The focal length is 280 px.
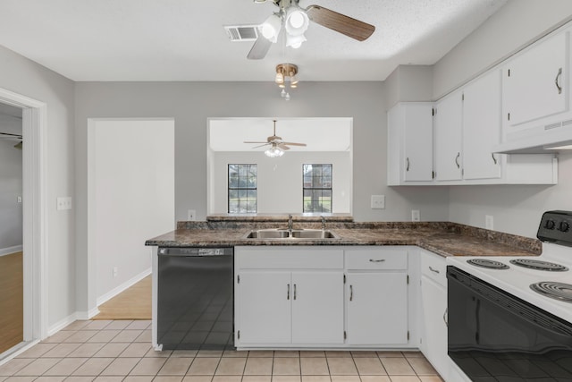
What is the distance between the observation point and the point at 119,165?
138 inches

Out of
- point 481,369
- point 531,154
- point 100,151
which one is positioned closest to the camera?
point 481,369

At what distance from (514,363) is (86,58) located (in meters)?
3.32

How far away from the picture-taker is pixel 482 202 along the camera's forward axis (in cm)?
223

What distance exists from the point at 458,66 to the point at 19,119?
22.2 feet

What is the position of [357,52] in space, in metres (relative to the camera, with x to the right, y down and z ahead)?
(0.56, -1.09, 2.20)

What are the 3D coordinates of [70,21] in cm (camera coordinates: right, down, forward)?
(-139, -109, 180)

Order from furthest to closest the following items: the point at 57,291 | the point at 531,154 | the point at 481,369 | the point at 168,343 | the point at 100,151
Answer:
1. the point at 100,151
2. the point at 57,291
3. the point at 168,343
4. the point at 531,154
5. the point at 481,369

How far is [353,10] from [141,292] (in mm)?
3653

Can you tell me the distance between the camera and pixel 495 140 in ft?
5.69

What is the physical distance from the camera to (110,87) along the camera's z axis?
2760 mm

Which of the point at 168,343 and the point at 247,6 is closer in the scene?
the point at 247,6

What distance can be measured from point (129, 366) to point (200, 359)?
0.50 metres

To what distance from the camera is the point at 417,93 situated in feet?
8.07

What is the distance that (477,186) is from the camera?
90.4 inches

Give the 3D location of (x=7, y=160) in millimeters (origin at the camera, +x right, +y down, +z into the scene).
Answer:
(-5368, -586, 5387)

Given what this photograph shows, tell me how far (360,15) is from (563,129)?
1233 mm

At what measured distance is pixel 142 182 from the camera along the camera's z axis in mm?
4008

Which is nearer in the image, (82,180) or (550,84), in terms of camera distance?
(550,84)

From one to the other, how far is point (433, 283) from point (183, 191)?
89.8 inches

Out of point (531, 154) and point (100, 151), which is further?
point (100, 151)

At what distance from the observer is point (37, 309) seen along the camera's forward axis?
237cm

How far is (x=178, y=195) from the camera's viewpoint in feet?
9.09
